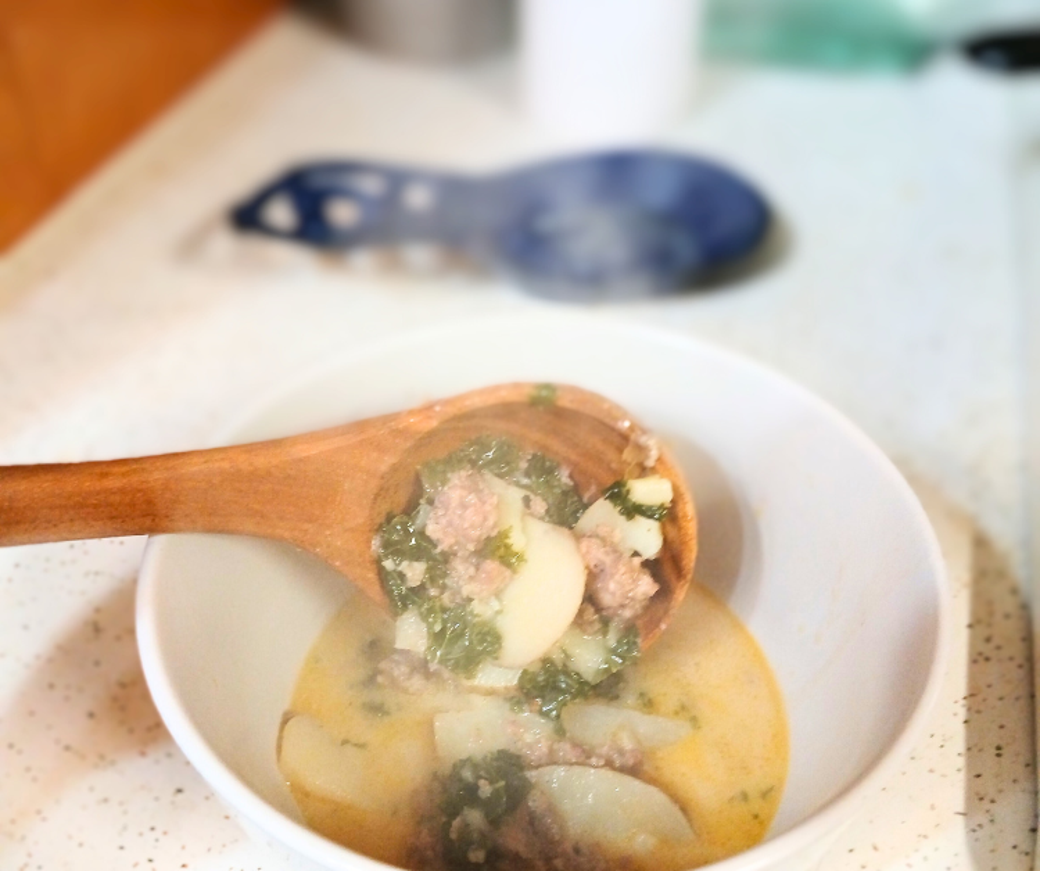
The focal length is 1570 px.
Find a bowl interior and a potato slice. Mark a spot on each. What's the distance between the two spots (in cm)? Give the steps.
Bowl interior: pixel (755, 551), depth ≈ 32.3 cm
Potato slice: pixel (612, 807), depth ≈ 28.9 cm
Gap in the image plane ≈ 5.5 cm
Depth gap = 32.3 - 28.9 = 3.4 cm
Straight-line distance = √(gap in the image plane² + depth gap²) = √(5.5² + 3.4²) = 6.5 cm
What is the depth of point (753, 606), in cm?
32.1
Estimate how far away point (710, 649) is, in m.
0.319
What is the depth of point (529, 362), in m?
0.339
